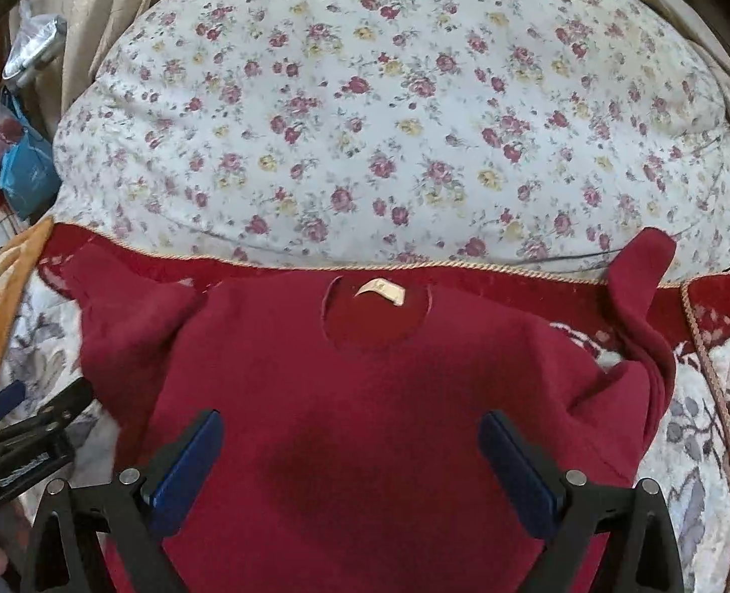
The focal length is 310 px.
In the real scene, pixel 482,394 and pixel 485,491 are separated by 6.8 cm, point to point.
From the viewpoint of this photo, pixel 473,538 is 11.8 cm away.
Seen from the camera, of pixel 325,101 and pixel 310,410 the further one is pixel 325,101.
